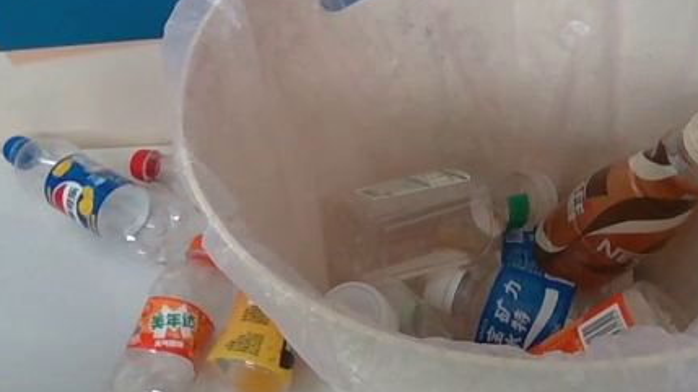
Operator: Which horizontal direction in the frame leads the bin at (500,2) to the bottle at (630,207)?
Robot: right
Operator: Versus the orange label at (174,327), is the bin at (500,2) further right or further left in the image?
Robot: right
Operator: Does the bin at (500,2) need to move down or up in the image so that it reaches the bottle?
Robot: down
